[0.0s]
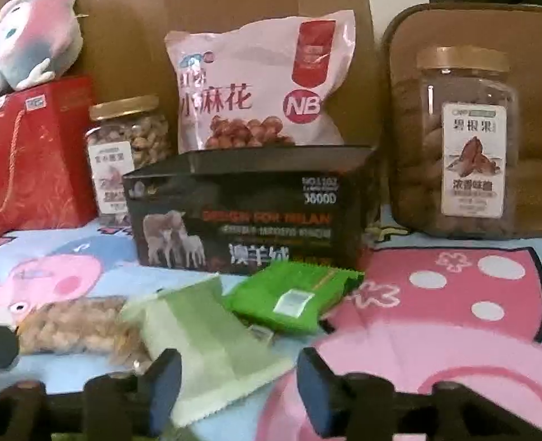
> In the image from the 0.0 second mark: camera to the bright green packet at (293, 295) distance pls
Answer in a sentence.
The distance between the lens and the bright green packet at (293, 295) is 24.7 cm.
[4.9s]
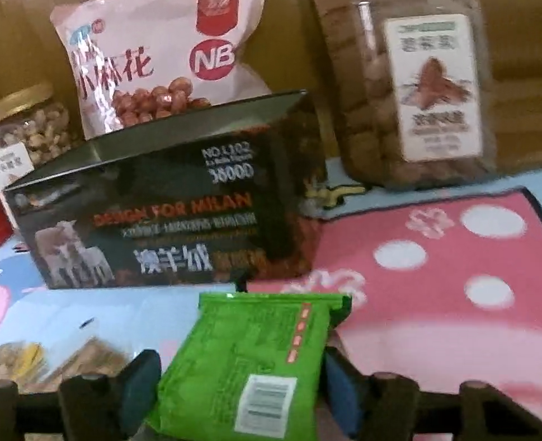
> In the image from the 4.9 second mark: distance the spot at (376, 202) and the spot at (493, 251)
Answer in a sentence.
A straight line from the spot at (376, 202) to the spot at (493, 251) would be 10.0 cm long.
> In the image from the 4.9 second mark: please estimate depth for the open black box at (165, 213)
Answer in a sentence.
The estimated depth of the open black box at (165, 213) from the camera is 21.9 cm.
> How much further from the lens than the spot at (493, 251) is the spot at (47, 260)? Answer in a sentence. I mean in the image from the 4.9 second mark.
Relative to the spot at (493, 251), the spot at (47, 260) is further back by 5.9 cm.
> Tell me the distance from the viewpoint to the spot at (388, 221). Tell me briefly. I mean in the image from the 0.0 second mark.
The scene depth at the spot at (388, 221) is 42.3 cm.
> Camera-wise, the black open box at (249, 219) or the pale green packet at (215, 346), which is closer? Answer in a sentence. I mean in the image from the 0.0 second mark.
Between the black open box at (249, 219) and the pale green packet at (215, 346), the lens is nearest to the pale green packet.
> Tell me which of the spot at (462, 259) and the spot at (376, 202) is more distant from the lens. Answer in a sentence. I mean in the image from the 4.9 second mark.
Of the spot at (462, 259) and the spot at (376, 202), the one with the larger depth is the spot at (376, 202).
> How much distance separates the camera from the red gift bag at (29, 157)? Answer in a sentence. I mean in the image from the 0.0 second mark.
Seen from the camera, the red gift bag at (29, 157) lies at a depth of 47.6 cm.
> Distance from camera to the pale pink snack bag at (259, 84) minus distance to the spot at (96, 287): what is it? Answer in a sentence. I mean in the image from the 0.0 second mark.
With the spot at (96, 287) set to zero depth, the pale pink snack bag at (259, 84) sits at 12.4 cm.
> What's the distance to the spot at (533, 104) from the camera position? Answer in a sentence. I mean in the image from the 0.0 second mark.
Measured from the camera, the spot at (533, 104) is 41.8 cm away.
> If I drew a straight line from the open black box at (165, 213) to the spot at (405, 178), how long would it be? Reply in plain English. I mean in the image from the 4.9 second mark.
Straight-line distance, the open black box at (165, 213) to the spot at (405, 178): 16.6 cm.
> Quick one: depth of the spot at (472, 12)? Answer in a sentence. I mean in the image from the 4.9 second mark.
Seen from the camera, the spot at (472, 12) lies at a depth of 22.6 cm.
